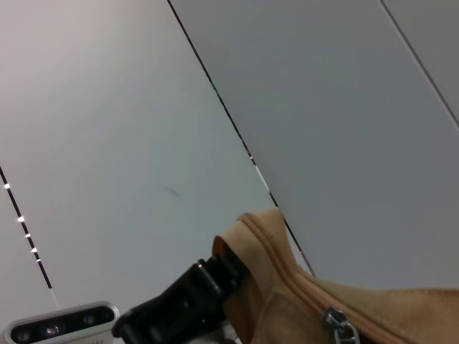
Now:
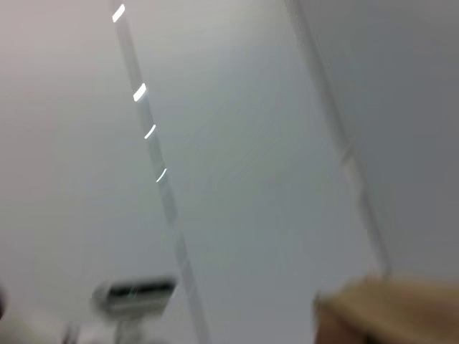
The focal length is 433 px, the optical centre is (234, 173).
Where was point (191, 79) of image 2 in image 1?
[43, 85]
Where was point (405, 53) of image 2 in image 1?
[290, 13]
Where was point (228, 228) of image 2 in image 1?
[124, 262]
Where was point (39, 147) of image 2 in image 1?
out of view
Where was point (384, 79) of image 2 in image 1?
[272, 50]
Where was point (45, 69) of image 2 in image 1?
out of view
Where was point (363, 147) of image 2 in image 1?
[266, 134]
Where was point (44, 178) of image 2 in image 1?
out of view
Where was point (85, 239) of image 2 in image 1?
out of view
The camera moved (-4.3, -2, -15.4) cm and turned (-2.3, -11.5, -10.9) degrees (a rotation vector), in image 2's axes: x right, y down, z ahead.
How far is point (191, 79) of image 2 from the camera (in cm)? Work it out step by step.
Same point in image 1: (43, 85)
Lens distortion: small
Corrected for the turn = (43, 85) rotated by (2.3, 11.5, 10.9) degrees = (158, 48)
Parallax in x = 158 − 191 = -33 px
Pixels from centre = 158 − 234 = -76 px
Depth = (focal length × move right − pixels from centre × move ahead) / parallax = (433 × (-4.3) − (-76) × (-15.4)) / (-33) = (-1861.9 − 1170.4) / (-33) = -3032.3 / (-33) = 91.9 cm
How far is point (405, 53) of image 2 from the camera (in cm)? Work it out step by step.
Same point in image 1: (290, 13)
Lens distortion: small
Corrected for the turn = (290, 13) rotated by (2.3, 11.5, 10.9) degrees = (417, 7)
Parallax in y = 7 − 53 = -46 px
Pixels from centre = 7 − 173 = -166 px
Depth = (focal length × move down − pixels from centre × move ahead) / parallax = (433 × (-2) − (-166) × (-15.4)) / (-46) = (-866 − 2556.4) / (-46) = -3422.4 / (-46) = 74.4 cm
